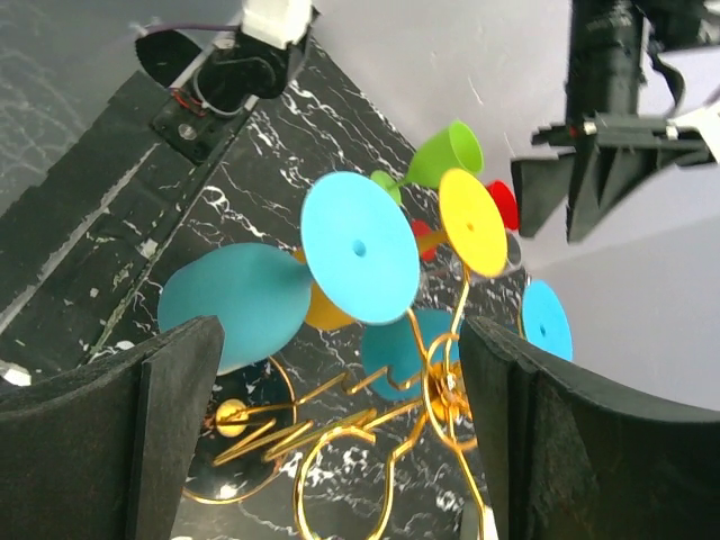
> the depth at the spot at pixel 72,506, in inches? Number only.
2.8
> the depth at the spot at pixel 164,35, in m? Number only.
0.530
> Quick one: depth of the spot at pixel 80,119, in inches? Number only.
17.2
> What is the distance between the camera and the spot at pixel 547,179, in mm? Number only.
423
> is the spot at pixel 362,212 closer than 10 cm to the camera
Nope.
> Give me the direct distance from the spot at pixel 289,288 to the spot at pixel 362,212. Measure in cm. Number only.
6.9
